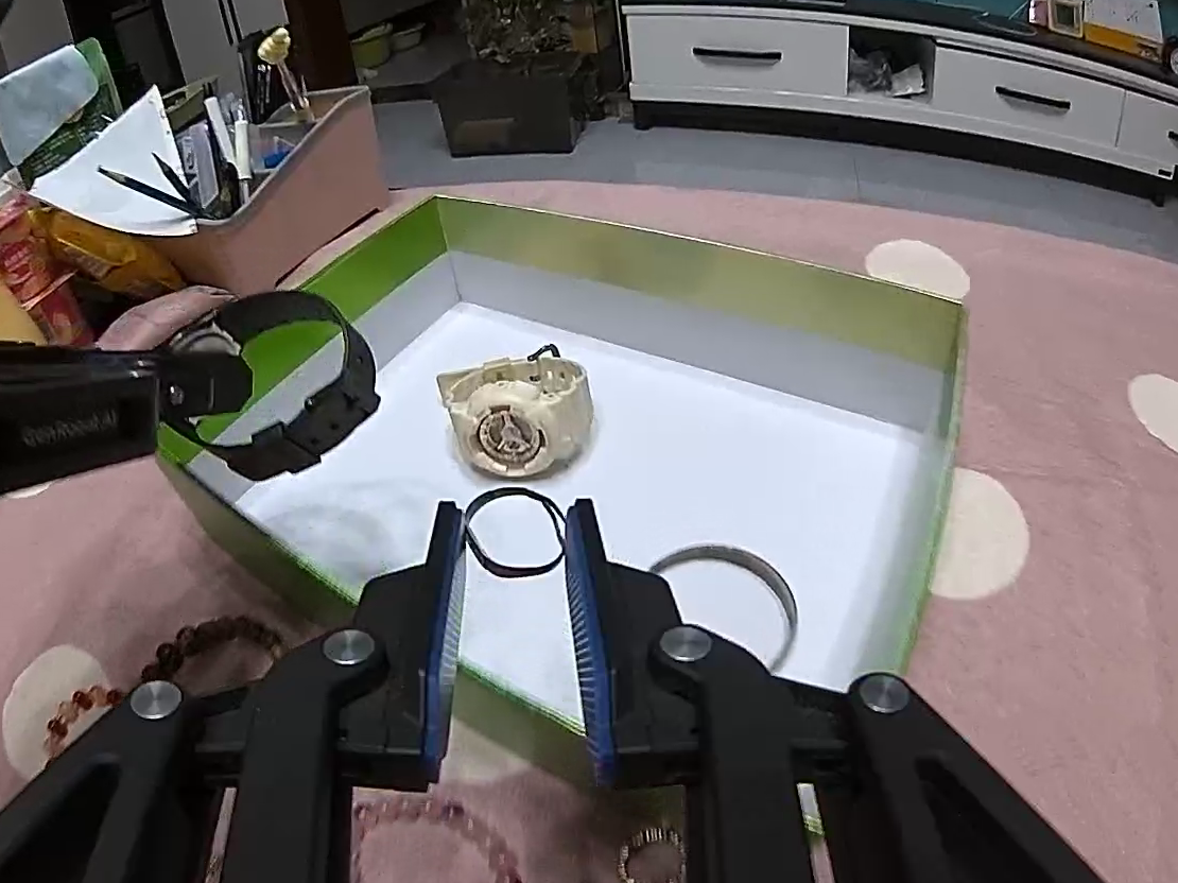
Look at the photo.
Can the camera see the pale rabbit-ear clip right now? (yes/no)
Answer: No
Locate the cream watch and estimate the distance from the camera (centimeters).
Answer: <518, 415>, 25.9 cm
